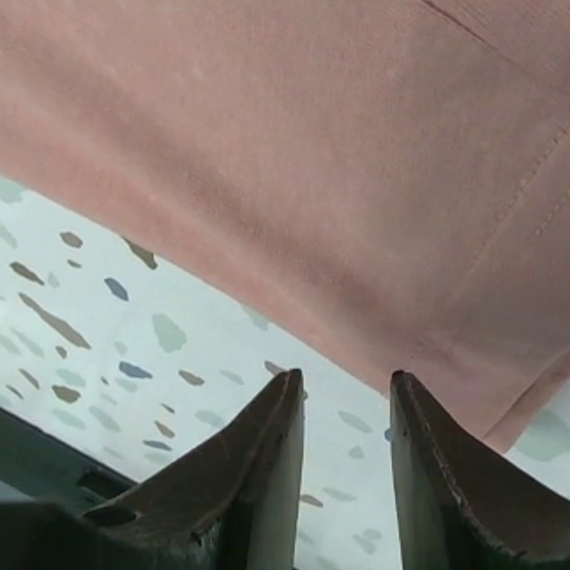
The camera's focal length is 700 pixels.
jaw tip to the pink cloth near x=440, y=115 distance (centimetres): 6
